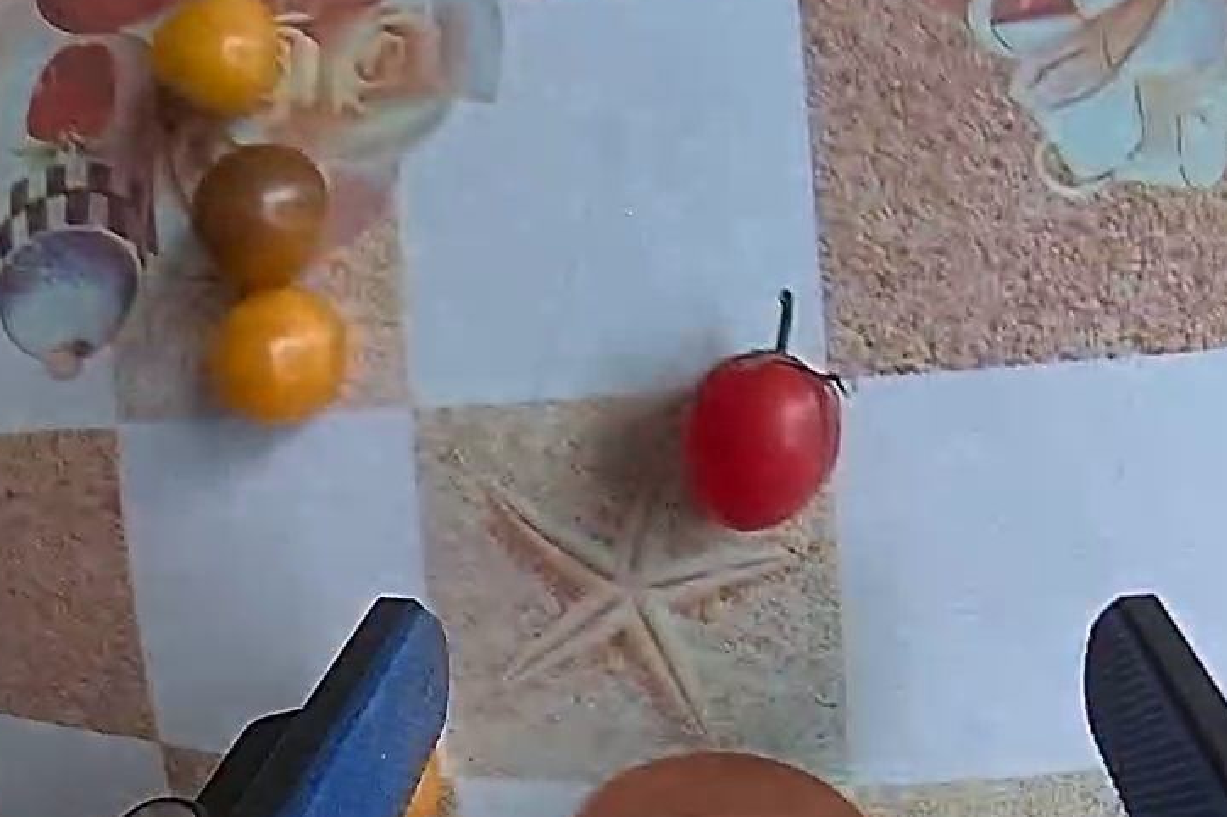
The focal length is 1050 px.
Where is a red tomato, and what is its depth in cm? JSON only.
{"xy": [760, 439], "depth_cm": 13.2}
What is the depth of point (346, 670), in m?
0.097
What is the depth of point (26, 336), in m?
0.170
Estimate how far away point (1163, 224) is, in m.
0.143
